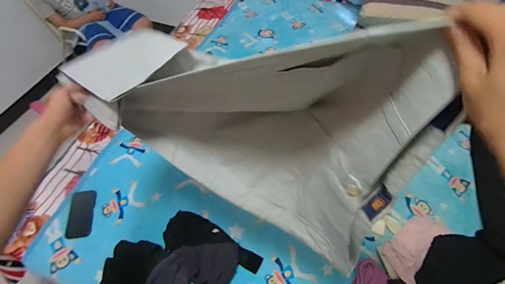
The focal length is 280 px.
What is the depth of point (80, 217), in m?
1.007
